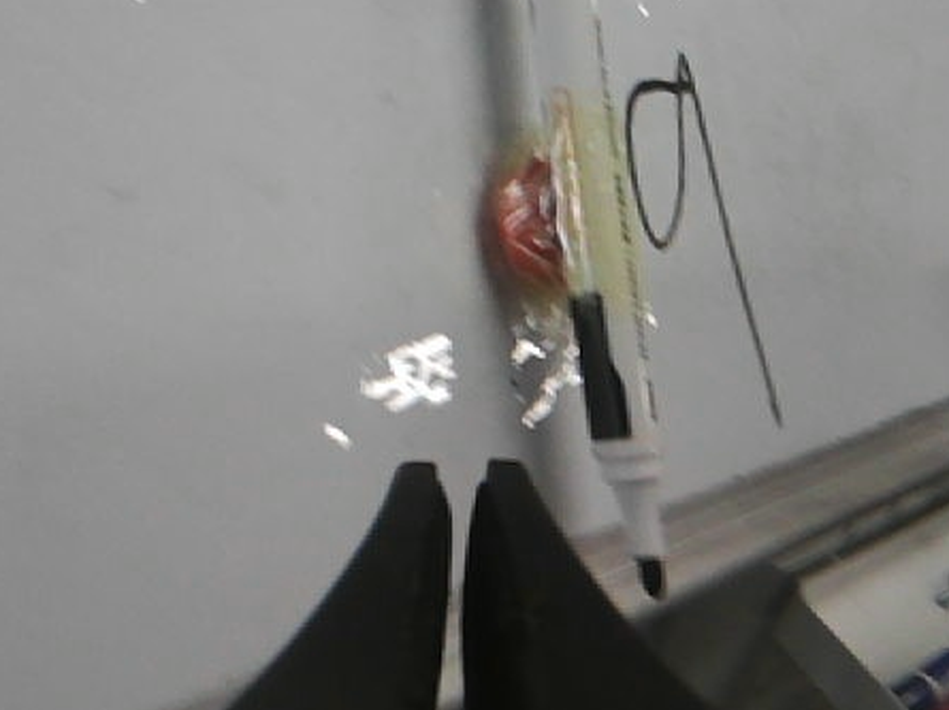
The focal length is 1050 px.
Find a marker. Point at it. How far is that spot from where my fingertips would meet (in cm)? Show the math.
Where the fingertips would meet: pixel (462, 537), depth ≈ 11.6 cm
Marker: pixel (596, 222), depth ≈ 21.0 cm
Ahead = object depth - fingertip depth = 21.0 - 11.6 = 9.4 cm
Right of the fingertips ≈ 2.6 cm
Down from the fingertips ≈ -3.6 cm
Total distance = √(ahead² + right² + down²) = √(9.4² + 2.6² + (-3.6)²) = 10.4 cm
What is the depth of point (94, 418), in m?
0.172
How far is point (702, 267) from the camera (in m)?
0.270
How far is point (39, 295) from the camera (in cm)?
16.9
